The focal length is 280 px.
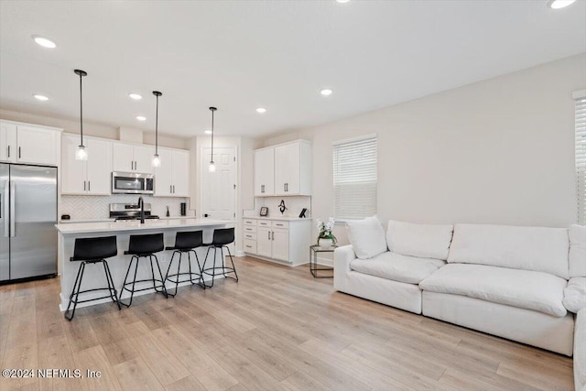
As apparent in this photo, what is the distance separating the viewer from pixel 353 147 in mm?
4879

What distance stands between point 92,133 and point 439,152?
6133 mm

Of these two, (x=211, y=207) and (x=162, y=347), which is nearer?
(x=162, y=347)

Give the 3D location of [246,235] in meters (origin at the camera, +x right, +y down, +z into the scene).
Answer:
(-1.03, 0.90, 6.18)

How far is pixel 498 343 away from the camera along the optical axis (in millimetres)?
2389

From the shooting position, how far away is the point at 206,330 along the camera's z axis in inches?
105

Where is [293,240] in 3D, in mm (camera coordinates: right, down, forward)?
(9, 852, 5262)

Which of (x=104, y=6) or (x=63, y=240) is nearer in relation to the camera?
(x=104, y=6)

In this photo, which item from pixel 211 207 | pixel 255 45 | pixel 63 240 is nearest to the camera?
pixel 255 45

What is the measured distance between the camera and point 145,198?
5.98 meters

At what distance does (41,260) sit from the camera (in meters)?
4.38

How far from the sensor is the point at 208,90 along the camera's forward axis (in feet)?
12.3

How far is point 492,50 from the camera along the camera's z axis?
9.19ft

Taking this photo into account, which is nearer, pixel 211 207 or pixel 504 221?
pixel 504 221

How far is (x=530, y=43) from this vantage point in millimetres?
2676

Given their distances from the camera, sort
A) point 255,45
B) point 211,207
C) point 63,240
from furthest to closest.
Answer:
1. point 211,207
2. point 63,240
3. point 255,45

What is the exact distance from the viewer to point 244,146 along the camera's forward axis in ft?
20.8

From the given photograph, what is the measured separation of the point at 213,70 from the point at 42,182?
354cm

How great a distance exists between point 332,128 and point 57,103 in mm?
4459

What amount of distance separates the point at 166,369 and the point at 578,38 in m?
4.59

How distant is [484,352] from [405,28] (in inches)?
110

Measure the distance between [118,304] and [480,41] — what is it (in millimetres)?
4720

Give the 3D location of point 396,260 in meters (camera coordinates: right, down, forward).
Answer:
(1.28, 0.81, 3.45)
